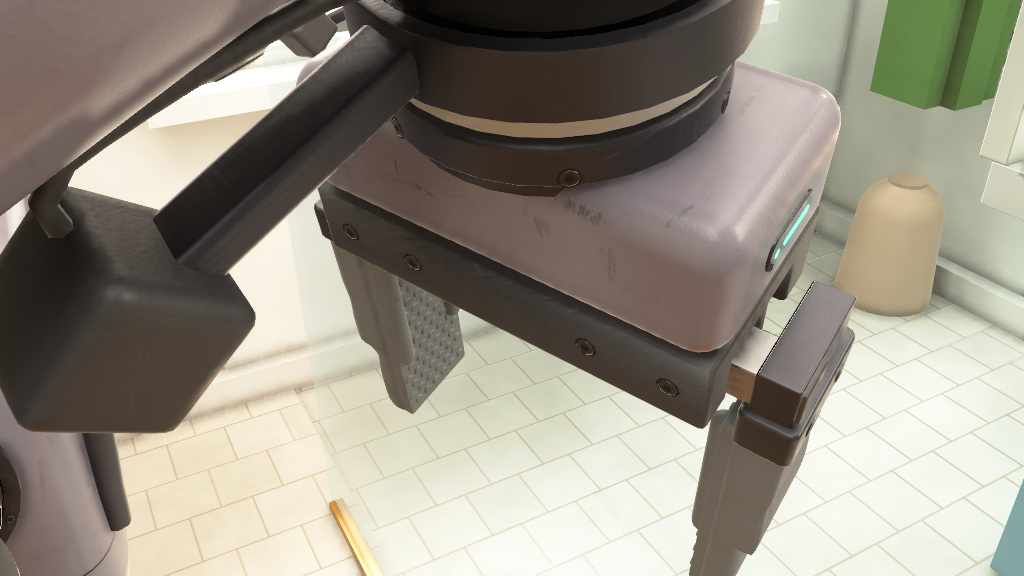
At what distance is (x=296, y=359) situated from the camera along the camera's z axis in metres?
2.13

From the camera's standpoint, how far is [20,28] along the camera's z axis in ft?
0.24

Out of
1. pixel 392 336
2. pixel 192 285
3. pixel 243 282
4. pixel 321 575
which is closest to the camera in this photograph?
pixel 192 285

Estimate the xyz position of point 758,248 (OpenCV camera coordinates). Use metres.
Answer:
(0.039, -0.006, 0.137)

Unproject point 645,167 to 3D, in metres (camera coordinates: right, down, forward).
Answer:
(0.021, -0.019, 0.139)

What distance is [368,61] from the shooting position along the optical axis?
0.408 ft

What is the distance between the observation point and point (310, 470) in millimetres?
1910

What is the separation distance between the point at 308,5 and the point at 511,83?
2.9 centimetres

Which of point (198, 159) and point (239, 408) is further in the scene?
point (239, 408)

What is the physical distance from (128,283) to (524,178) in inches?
2.40

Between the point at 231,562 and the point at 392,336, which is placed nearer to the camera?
the point at 392,336

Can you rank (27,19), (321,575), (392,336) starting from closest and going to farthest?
(27,19)
(392,336)
(321,575)

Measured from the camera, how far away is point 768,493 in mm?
184

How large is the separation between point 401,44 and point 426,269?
68mm

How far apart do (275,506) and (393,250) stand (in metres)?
1.76

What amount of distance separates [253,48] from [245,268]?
6.483ft

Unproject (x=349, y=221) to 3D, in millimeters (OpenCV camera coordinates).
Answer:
(-36, -15, 191)

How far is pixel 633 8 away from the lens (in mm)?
122

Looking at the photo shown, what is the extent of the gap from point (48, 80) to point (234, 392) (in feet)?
6.96

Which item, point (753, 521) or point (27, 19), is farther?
point (753, 521)

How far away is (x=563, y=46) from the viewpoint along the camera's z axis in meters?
0.12

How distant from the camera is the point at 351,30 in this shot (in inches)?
5.41

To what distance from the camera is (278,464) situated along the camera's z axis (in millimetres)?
1928
